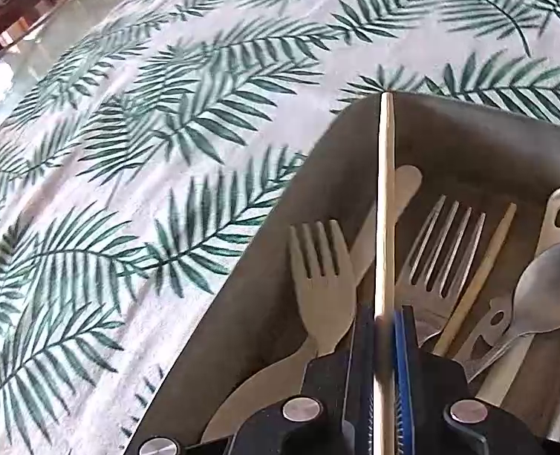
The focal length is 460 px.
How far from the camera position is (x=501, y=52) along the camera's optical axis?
253mm

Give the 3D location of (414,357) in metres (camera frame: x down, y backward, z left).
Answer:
(0.029, -0.097, -0.029)

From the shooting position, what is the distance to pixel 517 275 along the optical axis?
17.2 centimetres

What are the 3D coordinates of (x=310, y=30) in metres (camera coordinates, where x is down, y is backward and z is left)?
(-0.151, -0.330, -0.018)

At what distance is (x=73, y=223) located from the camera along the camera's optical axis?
0.977 feet

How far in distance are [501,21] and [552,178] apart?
0.171 meters

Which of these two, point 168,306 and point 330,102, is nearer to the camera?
point 168,306

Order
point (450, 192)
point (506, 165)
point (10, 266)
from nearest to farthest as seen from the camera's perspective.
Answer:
point (506, 165)
point (450, 192)
point (10, 266)

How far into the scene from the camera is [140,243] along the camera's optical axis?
0.264 meters

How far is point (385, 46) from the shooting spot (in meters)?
0.290

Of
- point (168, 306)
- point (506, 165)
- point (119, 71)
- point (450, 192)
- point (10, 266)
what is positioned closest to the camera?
point (506, 165)

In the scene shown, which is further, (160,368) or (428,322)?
(160,368)

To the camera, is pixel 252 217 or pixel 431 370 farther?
pixel 252 217

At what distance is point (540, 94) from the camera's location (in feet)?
0.739

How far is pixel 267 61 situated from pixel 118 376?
0.235 meters

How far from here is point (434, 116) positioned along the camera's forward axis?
18.1cm

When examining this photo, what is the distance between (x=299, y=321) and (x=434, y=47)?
0.658ft

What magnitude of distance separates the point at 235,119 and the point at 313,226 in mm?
135

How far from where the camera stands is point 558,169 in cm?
15.7

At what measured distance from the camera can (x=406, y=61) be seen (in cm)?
27.5

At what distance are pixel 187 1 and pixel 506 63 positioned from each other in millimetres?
343

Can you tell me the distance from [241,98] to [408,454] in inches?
10.72

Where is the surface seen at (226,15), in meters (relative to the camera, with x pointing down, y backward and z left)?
(-0.193, -0.390, 0.057)
